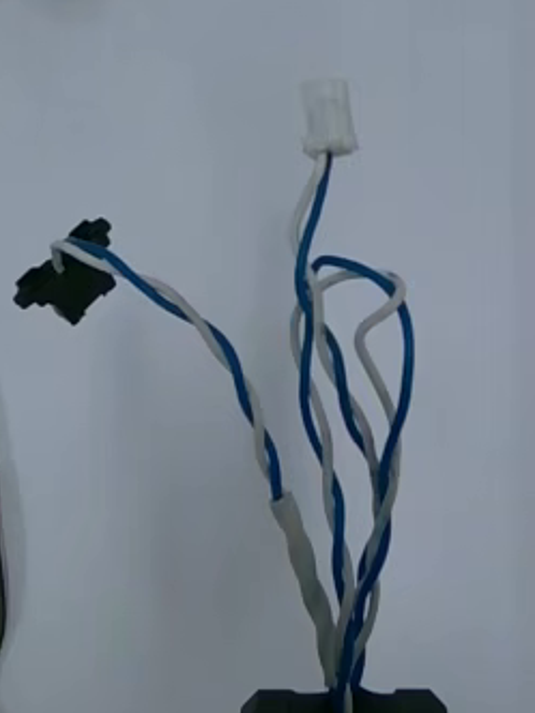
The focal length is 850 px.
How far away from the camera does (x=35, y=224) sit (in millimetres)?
176

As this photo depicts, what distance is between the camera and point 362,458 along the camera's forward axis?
17.5cm

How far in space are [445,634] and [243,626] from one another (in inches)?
1.72

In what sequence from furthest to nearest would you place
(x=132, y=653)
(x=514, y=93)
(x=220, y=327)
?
(x=132, y=653), (x=220, y=327), (x=514, y=93)

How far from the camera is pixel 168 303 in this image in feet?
0.570

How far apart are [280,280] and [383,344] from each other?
0.024 m

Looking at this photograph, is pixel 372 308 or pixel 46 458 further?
pixel 46 458

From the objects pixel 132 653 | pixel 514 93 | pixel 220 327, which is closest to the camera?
pixel 514 93

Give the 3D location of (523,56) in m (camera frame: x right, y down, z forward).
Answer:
(0.047, -0.055, 0.150)

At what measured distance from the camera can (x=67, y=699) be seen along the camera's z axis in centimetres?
20.3

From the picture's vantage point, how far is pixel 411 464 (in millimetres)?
174

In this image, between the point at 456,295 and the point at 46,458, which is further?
the point at 46,458

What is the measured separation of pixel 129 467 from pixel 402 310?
67 millimetres

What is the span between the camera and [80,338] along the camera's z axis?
180 mm

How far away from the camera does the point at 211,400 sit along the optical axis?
0.178 meters

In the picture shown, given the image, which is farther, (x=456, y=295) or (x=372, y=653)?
(x=372, y=653)

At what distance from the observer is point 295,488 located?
0.180 metres

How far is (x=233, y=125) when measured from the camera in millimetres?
163

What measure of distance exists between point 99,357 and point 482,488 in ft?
0.274

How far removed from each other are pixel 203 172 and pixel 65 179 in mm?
28

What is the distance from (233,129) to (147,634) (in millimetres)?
112

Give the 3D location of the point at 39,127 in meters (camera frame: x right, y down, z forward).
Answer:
(-0.045, -0.046, 0.171)

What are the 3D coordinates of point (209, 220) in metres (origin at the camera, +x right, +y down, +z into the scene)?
(-0.011, -0.027, 0.169)
